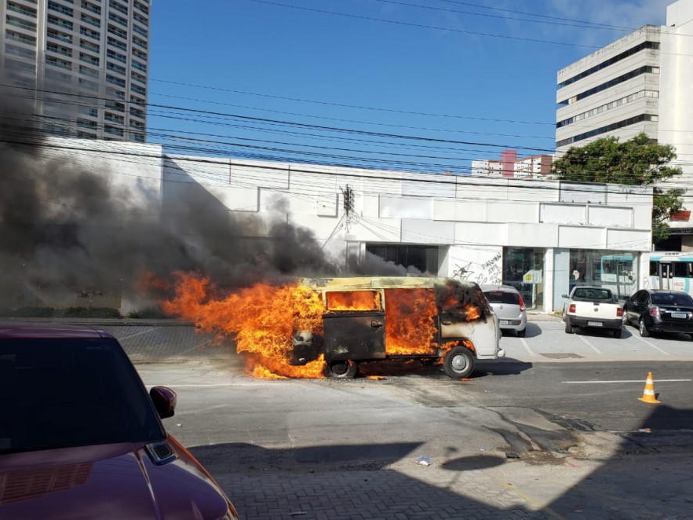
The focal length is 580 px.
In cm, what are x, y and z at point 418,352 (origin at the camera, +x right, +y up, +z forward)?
(138, -176, 1108)

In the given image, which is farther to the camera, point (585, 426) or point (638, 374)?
point (638, 374)

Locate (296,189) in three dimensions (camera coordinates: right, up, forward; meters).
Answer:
(-2.11, 2.95, 24.37)

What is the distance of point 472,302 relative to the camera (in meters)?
11.4

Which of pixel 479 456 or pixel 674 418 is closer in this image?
pixel 479 456

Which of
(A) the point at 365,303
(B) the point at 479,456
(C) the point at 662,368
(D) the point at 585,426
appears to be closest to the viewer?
(B) the point at 479,456

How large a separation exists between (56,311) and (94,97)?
8.18 metres

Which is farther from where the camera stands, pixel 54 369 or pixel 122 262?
pixel 122 262

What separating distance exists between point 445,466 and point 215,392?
16.1 ft

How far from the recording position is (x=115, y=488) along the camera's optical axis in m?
2.33

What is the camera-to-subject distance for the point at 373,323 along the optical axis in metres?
10.8

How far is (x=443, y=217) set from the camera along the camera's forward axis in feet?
86.4

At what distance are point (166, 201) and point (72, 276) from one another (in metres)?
4.18

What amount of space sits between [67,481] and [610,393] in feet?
33.2

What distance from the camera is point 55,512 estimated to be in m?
2.10

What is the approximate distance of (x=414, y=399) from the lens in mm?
9561

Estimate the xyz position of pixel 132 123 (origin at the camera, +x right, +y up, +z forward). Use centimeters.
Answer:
(-752, 478, 2025)

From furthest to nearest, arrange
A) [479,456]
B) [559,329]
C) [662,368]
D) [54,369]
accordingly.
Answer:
[559,329]
[662,368]
[479,456]
[54,369]

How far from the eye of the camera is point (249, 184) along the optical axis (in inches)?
920

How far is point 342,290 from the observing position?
10953mm

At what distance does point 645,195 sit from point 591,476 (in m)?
25.8

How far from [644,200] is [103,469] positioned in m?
30.3

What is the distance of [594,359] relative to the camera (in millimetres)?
14938
